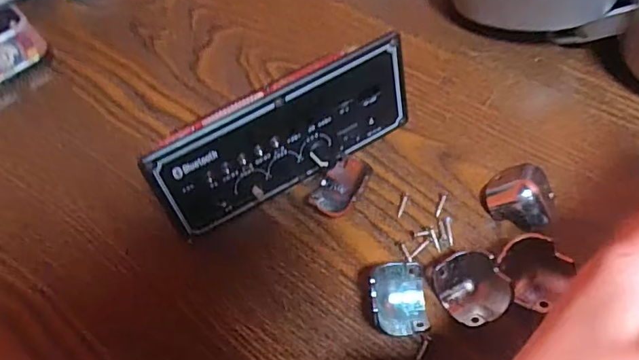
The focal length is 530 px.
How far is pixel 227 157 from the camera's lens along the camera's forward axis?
27.2 cm

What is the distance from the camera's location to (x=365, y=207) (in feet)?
0.988

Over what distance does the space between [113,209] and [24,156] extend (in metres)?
0.070

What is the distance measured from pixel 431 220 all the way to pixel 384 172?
1.56 inches

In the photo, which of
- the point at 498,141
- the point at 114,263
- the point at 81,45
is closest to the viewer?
the point at 114,263

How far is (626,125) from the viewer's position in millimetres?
324

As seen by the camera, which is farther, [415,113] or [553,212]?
[415,113]

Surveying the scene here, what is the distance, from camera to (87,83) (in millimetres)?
353

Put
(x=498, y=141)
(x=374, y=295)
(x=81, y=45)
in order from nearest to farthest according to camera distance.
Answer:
1. (x=374, y=295)
2. (x=498, y=141)
3. (x=81, y=45)

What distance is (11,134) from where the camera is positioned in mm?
327

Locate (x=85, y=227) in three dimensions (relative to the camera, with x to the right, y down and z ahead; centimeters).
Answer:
(-13.2, 2.7, 29.6)

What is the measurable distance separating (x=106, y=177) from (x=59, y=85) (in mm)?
84

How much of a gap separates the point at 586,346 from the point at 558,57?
0.237 metres

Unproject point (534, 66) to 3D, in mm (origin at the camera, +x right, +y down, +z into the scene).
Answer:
(140, -73, 348)

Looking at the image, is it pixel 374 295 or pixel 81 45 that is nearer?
pixel 374 295

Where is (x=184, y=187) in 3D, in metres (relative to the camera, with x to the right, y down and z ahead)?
(-0.068, 0.004, 0.267)

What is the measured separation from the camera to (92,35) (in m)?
0.372

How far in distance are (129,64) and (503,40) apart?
254mm

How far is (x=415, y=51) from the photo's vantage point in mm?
360

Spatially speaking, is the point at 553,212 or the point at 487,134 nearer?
the point at 553,212

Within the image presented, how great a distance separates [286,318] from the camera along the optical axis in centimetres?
27.0

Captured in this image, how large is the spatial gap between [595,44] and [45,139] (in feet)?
1.161

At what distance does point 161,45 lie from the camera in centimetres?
36.7
